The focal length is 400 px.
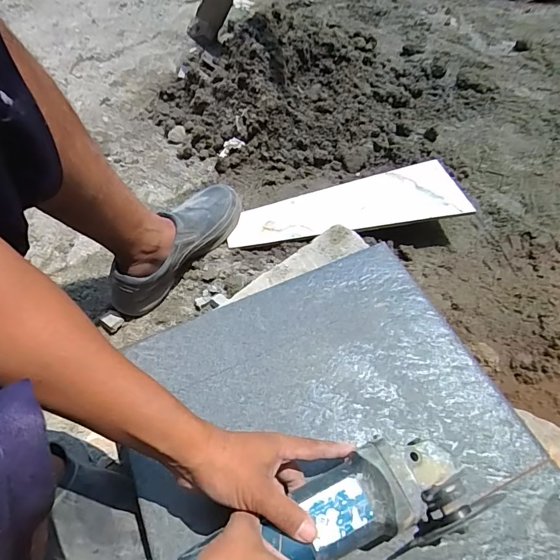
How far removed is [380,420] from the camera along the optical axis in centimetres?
43.6

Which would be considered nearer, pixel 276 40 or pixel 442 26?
pixel 276 40

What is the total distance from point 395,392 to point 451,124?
2.178ft

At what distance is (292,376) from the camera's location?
1.528 ft

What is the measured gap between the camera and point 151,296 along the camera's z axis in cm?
61.2

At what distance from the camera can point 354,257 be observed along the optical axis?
0.561 meters

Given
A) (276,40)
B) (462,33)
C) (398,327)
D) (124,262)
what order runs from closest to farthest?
1. (398,327)
2. (124,262)
3. (276,40)
4. (462,33)

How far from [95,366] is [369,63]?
90.6 cm

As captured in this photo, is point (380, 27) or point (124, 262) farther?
point (380, 27)

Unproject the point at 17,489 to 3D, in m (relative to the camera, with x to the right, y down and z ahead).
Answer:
(-0.085, 0.068, 0.129)

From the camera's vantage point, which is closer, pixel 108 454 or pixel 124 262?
pixel 108 454

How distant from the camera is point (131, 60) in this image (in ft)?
3.506

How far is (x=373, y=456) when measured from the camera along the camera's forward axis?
0.353 meters

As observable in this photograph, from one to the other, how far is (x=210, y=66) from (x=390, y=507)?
84.7cm

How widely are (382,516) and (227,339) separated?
0.253 m

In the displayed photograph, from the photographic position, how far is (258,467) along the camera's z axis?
0.330 metres

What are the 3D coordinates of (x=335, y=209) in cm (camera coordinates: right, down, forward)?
(9.5, -12.2, 69.5)

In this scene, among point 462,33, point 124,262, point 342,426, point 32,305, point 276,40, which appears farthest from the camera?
point 462,33

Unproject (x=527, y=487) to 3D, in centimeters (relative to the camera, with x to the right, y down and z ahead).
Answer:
(24.5, 20.6, 39.7)

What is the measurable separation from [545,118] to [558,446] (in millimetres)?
712

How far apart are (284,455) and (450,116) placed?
0.819 metres

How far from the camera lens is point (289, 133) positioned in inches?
30.85

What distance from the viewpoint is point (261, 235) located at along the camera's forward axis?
0.688m
